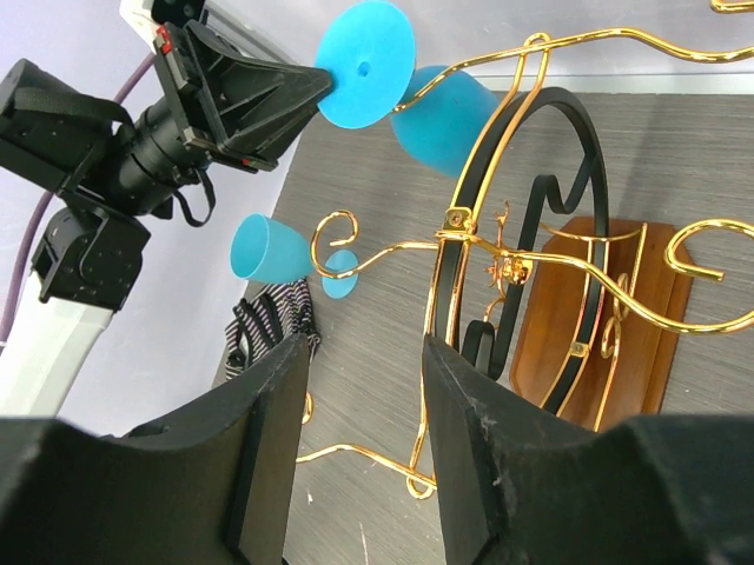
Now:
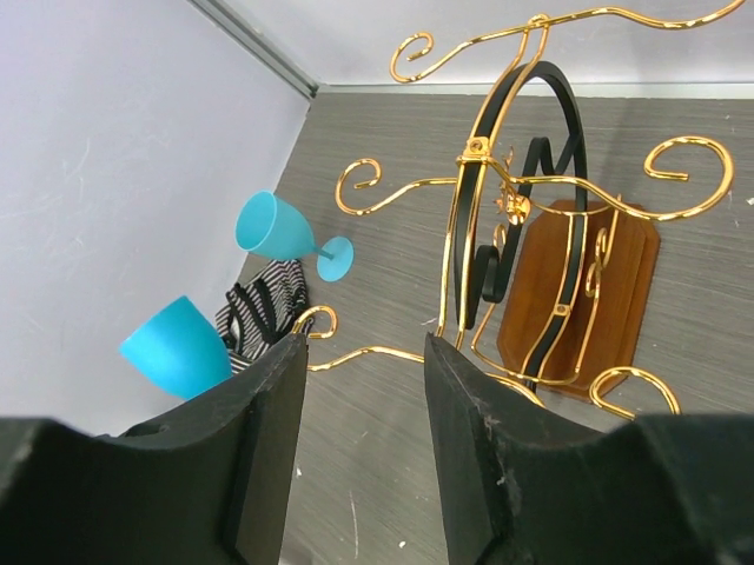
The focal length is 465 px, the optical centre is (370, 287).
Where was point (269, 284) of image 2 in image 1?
[275, 299]
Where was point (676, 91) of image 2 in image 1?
[718, 85]
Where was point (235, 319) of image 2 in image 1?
[243, 335]
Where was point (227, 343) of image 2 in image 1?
[237, 360]
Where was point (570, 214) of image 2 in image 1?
[589, 239]
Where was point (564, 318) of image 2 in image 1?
[582, 359]
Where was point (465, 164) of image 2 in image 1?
[445, 240]
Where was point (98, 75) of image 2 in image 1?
hidden
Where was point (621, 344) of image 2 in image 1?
[648, 389]
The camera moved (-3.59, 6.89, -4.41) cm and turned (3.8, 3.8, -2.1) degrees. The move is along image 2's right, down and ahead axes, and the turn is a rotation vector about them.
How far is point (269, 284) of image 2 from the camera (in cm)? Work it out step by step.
Match in image 1: (275, 299)
Lens distortion: small
With the camera's turn undone = (275, 299) rotated by (-3.8, -3.8, 2.1) degrees = (241, 326)
Shift in y = 326 − 284 = 42 px
Pixels from centre = 326 − 287 = 39 px
Depth = (focal length × move down − pixels from centre × move ahead) ÷ shift = (465 × 6.89 − 39 × (-4.41)) ÷ 42 = (3203.85 − (-171.99)) ÷ 42 = 3375.84 ÷ 42 = 80.4 cm
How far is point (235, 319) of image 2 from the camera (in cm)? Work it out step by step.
Match in image 1: (243, 335)
Lens distortion: small
With the camera's turn undone = (243, 335) rotated by (-3.8, -3.8, 2.1) degrees = (206, 362)
Shift in y = 362 − 319 = 43 px
Pixels from centre = 362 − 287 = 75 px
Depth = (focal length × move down − pixels from centre × move ahead) ÷ shift = (465 × 6.89 − 75 × (-4.41)) ÷ 43 = (3203.85 − (-330.75)) ÷ 43 = 3534.6 ÷ 43 = 82.2 cm
